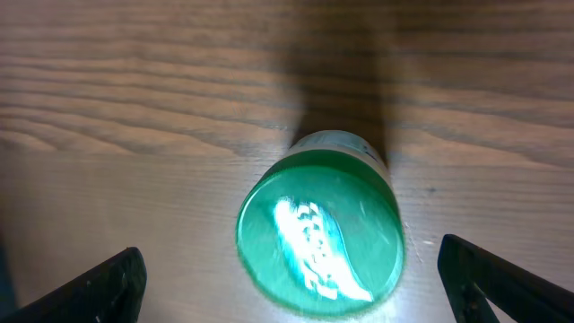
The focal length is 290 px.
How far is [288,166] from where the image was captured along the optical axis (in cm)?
10.7

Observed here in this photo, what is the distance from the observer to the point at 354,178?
10.0cm

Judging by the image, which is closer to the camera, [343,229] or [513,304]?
[513,304]

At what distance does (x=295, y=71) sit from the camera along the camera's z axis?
0.176 meters

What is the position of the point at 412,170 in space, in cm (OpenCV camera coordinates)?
(7.7, 0.6, 17.4)

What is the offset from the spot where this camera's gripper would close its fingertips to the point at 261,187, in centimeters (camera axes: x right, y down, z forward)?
(-0.8, -2.5, 1.1)

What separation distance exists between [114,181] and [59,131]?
6.0 cm

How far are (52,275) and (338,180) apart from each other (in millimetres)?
316

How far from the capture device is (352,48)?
0.165 m

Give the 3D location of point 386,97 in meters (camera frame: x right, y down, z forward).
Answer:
(0.059, -0.036, 0.168)

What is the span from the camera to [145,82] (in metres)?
0.201

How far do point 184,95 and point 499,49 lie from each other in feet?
0.609

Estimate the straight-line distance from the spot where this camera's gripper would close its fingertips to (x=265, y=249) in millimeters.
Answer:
17

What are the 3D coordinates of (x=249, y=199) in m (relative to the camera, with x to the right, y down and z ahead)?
(-0.013, 0.015, 0.108)

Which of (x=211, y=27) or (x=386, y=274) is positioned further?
(x=211, y=27)

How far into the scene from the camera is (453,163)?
0.551ft

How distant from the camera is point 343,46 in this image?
0.166 m

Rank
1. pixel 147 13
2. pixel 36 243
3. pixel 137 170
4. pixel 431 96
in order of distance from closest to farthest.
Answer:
1. pixel 431 96
2. pixel 147 13
3. pixel 137 170
4. pixel 36 243

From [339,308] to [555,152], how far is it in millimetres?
146

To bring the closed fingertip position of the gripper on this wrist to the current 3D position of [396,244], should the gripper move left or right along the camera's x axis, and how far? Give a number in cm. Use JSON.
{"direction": "right", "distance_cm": 3.9}

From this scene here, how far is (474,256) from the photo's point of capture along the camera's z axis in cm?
7.8

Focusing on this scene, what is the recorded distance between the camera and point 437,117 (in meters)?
0.164

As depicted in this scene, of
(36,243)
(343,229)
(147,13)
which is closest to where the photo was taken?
(343,229)

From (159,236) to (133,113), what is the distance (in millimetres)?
98

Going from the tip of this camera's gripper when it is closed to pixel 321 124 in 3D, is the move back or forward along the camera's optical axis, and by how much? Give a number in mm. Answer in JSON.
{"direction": "forward", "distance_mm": 86}

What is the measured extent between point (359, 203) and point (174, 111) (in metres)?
0.152
